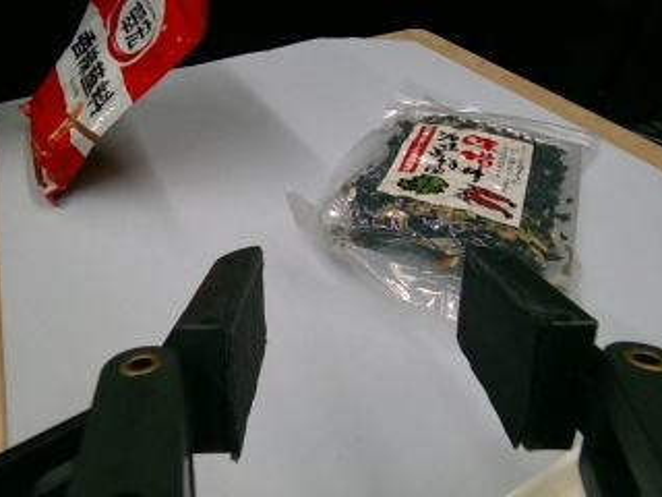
**Question:** Which is the more distant of the surface at 265,216 and the surface at 512,299?
**Answer:** The surface at 265,216.

**Question:** depth from camera for the surface at 348,324
Use meters.
**Answer:** 0.272 m.

**Question:** how about the surface at 648,301, is it farther than 0.2 m from the camera
**Answer:** Yes.

**Question:** How far away does the surface at 54,98 sit from the point where this was shot? Use meters.
**Answer:** 0.395 m.

**Question:** Give me the range from the camera to the surface at 501,365. Use meters.
**Answer:** 0.082 m.

